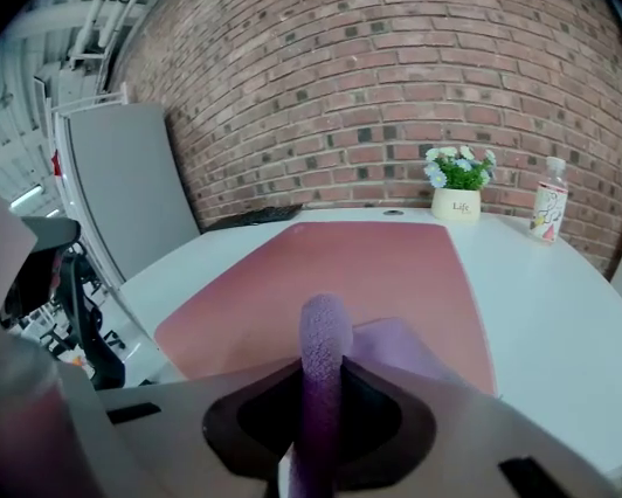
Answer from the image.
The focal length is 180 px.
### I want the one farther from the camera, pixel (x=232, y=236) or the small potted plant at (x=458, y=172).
pixel (x=232, y=236)

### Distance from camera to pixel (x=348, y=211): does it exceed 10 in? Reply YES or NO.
YES

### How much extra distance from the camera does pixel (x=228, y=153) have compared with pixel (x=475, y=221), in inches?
15.5

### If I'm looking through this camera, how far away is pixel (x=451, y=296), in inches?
6.4

